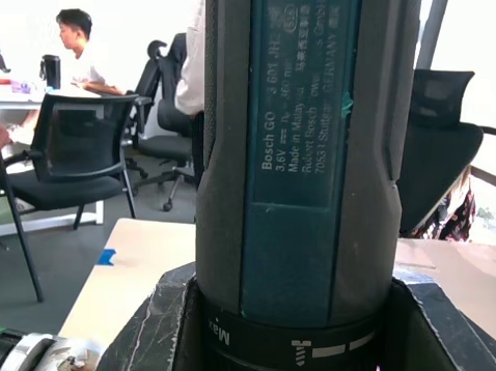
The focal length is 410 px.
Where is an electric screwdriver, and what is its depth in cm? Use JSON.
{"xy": [298, 209], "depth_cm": 6.4}
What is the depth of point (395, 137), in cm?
6.5
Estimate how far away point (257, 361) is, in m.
0.071
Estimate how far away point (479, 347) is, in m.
0.062
